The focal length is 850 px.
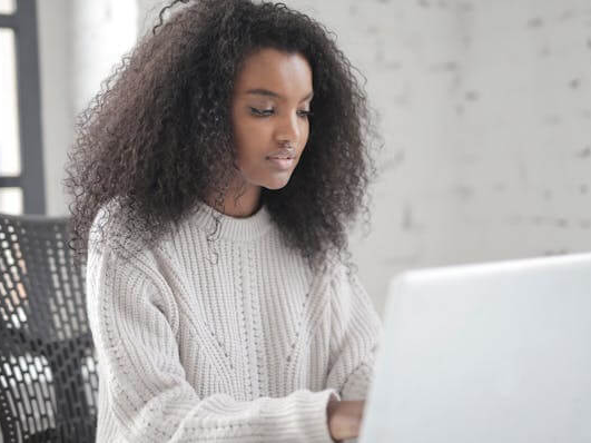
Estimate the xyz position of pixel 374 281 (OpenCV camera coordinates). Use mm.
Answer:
(241, 182, 2592)

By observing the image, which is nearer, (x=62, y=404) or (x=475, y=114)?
(x=62, y=404)

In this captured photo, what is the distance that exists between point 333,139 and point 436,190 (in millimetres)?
1381

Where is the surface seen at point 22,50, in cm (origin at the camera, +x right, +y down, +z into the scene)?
(-69, -43, 218)

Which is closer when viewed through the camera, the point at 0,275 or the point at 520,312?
the point at 520,312

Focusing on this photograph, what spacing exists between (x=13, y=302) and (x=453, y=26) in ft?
5.75

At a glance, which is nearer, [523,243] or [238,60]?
[238,60]

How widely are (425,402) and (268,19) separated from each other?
72 centimetres

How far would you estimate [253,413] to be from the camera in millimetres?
1006

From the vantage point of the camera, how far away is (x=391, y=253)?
262 centimetres

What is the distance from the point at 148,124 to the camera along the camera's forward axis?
1.25m

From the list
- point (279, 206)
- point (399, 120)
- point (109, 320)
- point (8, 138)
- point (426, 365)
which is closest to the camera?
point (426, 365)

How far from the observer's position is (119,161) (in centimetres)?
127

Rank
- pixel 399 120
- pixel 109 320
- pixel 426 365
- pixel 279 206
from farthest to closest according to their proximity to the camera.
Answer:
pixel 399 120, pixel 279 206, pixel 109 320, pixel 426 365

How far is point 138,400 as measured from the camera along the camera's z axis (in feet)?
3.70

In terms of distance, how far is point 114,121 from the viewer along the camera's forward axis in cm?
130

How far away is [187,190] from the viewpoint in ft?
4.13

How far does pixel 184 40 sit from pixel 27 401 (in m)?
0.78

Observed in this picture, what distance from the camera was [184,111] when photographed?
1.26 m

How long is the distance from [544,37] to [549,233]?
22.7 inches

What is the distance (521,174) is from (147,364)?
5.69 feet

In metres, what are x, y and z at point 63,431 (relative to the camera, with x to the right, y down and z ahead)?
(-0.42, 0.38, 1.54)

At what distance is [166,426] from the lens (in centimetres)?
109
